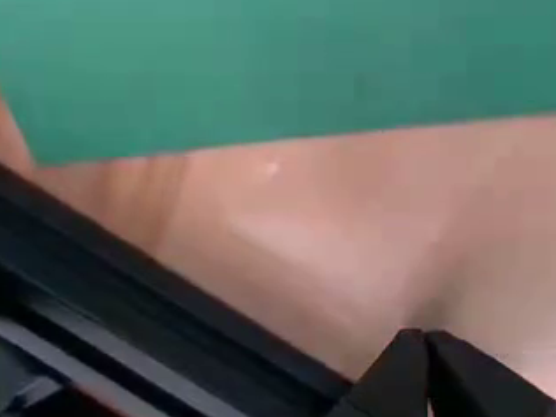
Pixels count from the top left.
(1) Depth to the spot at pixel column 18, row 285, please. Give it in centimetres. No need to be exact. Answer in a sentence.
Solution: From the lens, the spot at pixel column 18, row 285 is about 11 centimeters away.
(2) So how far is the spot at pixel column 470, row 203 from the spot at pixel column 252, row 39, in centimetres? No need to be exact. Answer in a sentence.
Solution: Taking depth into account, the spot at pixel column 470, row 203 and the spot at pixel column 252, row 39 are 4 centimeters apart.
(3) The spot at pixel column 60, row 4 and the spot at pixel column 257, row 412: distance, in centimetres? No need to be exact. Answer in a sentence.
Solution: As the crow flies, the spot at pixel column 60, row 4 to the spot at pixel column 257, row 412 is 7 centimeters.
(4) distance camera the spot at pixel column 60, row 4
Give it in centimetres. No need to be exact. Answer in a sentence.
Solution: The spot at pixel column 60, row 4 appears at a camera distance of 10 centimeters.
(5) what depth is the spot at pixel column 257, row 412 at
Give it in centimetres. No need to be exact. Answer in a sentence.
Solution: Looking through the camera, the spot at pixel column 257, row 412 is about 10 centimeters away.
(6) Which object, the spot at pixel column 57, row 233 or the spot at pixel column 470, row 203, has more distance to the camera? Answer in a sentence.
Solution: Out of the spot at pixel column 57, row 233 and the spot at pixel column 470, row 203, the one further from the camera is the spot at pixel column 57, row 233.
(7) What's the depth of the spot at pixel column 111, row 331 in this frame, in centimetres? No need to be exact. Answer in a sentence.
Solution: From where the picture was taken, the spot at pixel column 111, row 331 is about 10 centimeters away.
